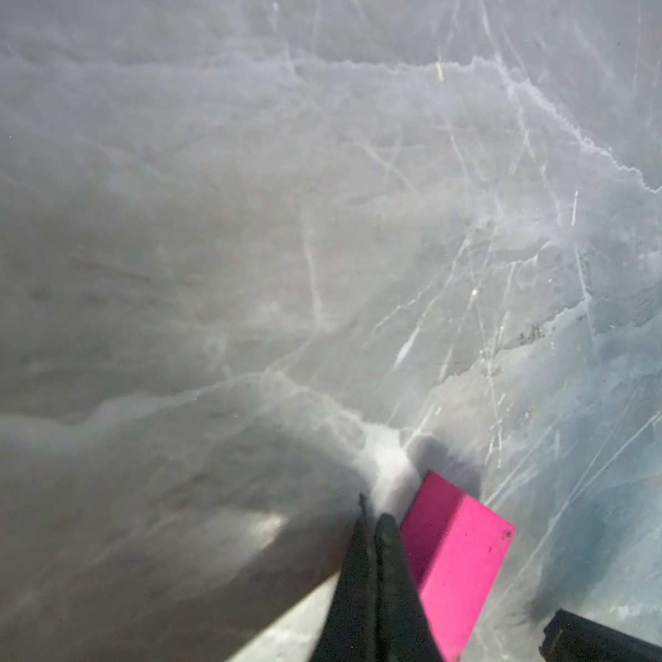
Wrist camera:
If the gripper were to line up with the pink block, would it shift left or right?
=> Right.
